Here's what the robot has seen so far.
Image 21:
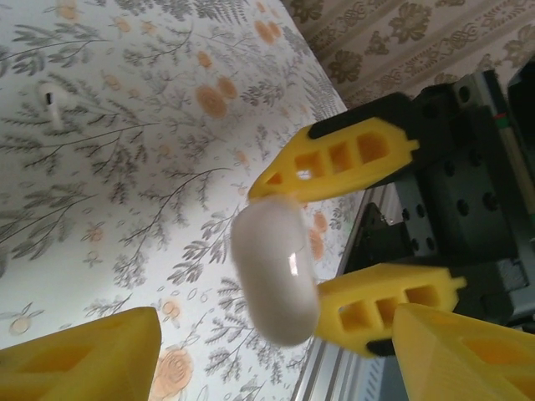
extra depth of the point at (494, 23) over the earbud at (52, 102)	323 millimeters
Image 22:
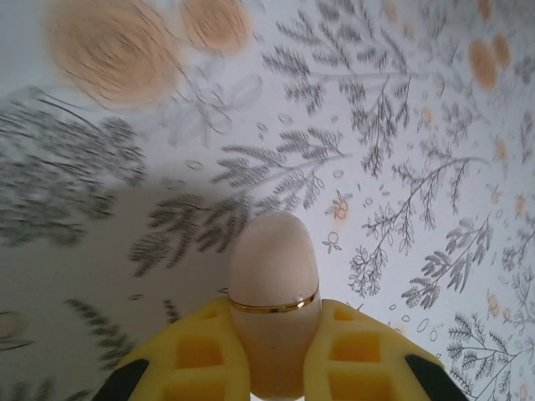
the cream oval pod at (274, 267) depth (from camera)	71 millimeters
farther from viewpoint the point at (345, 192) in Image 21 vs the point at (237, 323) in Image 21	the point at (237, 323) in Image 21
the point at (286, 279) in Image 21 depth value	87 millimeters
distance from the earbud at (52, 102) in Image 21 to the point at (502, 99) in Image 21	247 millimeters
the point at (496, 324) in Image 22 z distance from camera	216 millimeters
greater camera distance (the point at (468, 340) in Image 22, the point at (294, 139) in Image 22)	the point at (468, 340) in Image 22
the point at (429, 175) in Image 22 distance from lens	195 millimeters
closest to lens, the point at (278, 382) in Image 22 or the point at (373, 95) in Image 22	the point at (278, 382) in Image 22
